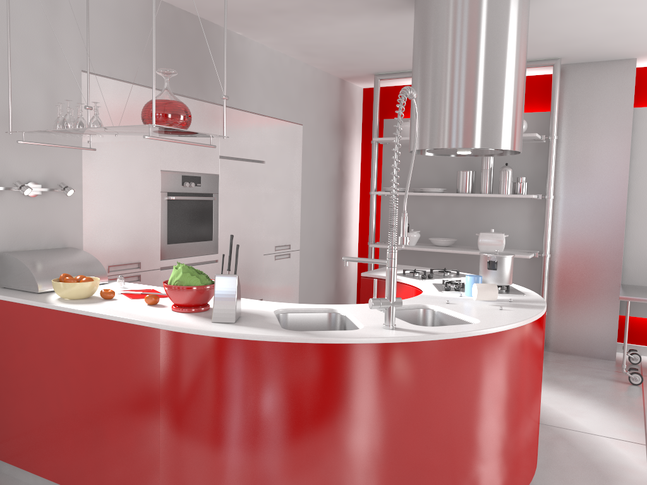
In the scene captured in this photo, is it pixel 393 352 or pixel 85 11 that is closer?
pixel 393 352

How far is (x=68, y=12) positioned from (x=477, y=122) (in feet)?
7.45

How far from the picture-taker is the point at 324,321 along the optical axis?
2.48m

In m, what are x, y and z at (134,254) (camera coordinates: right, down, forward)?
(-1.19, 0.07, 3.53)

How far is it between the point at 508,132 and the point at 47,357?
2.54m

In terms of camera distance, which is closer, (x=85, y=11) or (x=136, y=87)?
(x=85, y=11)

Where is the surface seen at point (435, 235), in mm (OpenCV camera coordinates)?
(1134, -74, 5697)

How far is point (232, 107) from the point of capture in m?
4.28

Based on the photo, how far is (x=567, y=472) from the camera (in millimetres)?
2858

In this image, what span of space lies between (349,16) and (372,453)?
292cm

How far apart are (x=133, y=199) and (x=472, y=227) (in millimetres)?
3331

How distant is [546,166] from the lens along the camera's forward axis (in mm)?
5152

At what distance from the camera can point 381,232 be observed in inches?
235

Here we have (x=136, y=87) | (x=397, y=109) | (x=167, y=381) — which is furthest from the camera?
(x=397, y=109)

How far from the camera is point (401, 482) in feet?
6.71

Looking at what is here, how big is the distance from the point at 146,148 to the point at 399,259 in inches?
123

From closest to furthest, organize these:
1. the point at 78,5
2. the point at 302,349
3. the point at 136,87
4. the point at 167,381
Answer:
the point at 302,349, the point at 167,381, the point at 78,5, the point at 136,87

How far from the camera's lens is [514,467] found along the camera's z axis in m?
2.37

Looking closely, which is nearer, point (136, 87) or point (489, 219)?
point (136, 87)

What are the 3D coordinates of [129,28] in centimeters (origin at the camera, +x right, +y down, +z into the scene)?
(-117, -129, 338)

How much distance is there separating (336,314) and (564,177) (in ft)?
11.2

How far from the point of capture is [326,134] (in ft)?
18.5

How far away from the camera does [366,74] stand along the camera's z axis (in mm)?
5609
